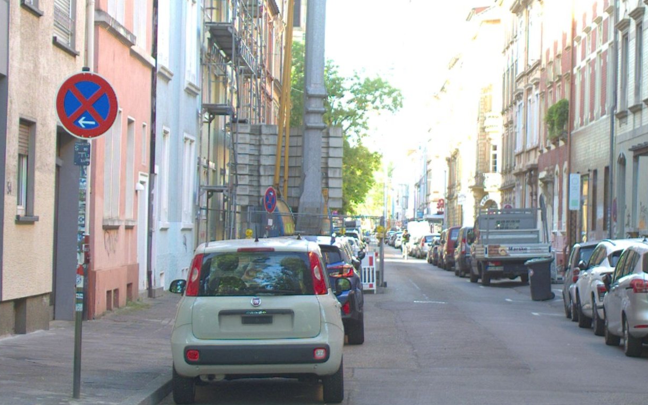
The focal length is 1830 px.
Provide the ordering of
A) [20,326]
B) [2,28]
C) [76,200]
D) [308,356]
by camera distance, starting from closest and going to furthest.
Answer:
[308,356] < [2,28] < [20,326] < [76,200]

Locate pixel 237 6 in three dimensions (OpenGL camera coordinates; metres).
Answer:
(-2.59, 5.83, -54.74)

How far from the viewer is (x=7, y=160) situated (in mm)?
22706

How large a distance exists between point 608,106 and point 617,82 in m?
1.21

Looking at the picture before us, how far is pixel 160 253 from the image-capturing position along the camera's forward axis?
37329 mm

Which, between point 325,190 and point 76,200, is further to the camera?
point 325,190

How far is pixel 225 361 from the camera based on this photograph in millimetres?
16697

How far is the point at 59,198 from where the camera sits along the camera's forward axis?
83.7ft

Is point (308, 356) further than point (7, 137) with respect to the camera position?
No

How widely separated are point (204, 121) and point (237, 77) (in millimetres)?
11362

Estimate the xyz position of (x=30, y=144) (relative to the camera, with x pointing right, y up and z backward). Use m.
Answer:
(-3.74, 0.74, -23.29)

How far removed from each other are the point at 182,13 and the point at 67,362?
21895 mm

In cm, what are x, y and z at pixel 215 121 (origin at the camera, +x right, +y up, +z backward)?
(-270, 199, -4557)

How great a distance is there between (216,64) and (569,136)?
29.2 meters

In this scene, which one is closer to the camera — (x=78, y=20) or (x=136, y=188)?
(x=78, y=20)

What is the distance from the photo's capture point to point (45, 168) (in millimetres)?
24746

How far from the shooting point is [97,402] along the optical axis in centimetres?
1549

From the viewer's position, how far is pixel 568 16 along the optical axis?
250 feet

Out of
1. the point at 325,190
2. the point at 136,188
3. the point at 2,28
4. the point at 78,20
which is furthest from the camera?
the point at 325,190

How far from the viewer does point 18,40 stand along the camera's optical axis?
22.4 m

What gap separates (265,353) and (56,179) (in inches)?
364

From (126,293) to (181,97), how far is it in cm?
997

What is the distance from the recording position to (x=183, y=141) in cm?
4129
